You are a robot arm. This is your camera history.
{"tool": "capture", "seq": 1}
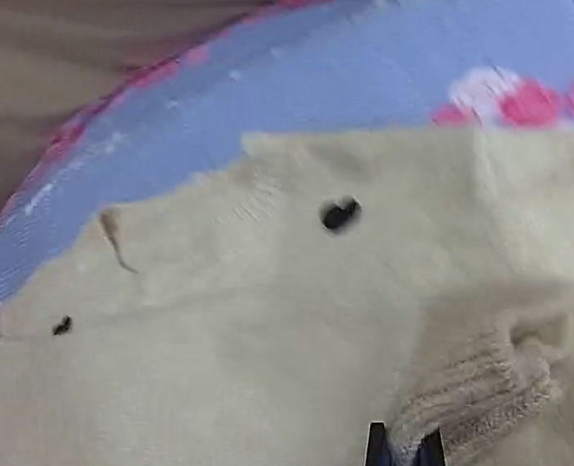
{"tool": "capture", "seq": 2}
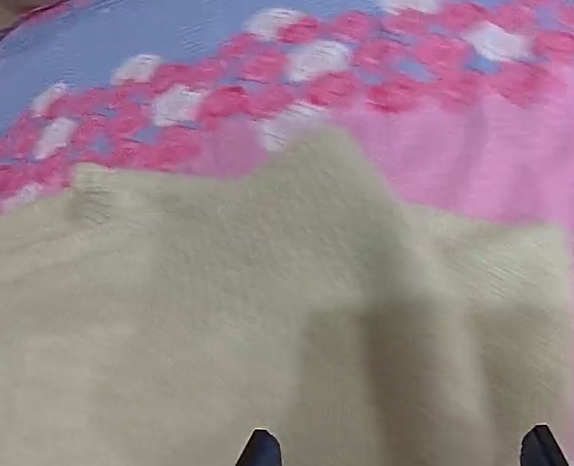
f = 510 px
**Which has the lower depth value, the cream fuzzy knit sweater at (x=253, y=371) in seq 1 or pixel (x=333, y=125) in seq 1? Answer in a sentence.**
Depth-wise, of the cream fuzzy knit sweater at (x=253, y=371) in seq 1 and pixel (x=333, y=125) in seq 1, the nearer is the cream fuzzy knit sweater at (x=253, y=371) in seq 1.

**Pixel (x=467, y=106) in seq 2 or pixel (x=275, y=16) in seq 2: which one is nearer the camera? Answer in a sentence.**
From the camera's viewpoint, the closer of pixel (x=467, y=106) in seq 2 and pixel (x=275, y=16) in seq 2 is pixel (x=467, y=106) in seq 2.

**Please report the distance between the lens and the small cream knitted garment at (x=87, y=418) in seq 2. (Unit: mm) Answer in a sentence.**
In camera coordinates, the small cream knitted garment at (x=87, y=418) in seq 2 has a depth of 199 mm.

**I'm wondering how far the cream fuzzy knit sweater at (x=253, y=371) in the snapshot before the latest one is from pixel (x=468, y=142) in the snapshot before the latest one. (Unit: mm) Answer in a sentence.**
The 3D distance between pixel (x=468, y=142) in the snapshot before the latest one and the cream fuzzy knit sweater at (x=253, y=371) in the snapshot before the latest one comes to 138 mm.

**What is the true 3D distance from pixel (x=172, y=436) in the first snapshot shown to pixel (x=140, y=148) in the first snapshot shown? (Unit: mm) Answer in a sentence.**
distance from pixel (x=172, y=436) in the first snapshot shown to pixel (x=140, y=148) in the first snapshot shown is roughly 254 mm

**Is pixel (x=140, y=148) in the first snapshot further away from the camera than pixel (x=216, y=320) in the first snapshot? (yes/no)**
yes

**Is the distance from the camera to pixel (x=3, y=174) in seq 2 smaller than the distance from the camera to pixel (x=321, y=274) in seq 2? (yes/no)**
no

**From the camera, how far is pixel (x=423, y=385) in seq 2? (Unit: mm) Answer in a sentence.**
Seen from the camera, pixel (x=423, y=385) in seq 2 lies at a depth of 151 mm.

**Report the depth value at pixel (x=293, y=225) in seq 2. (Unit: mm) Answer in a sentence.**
Measured from the camera, pixel (x=293, y=225) in seq 2 is 196 mm away.

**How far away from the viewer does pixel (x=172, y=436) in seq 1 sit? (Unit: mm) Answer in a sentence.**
The scene depth at pixel (x=172, y=436) in seq 1 is 228 mm.

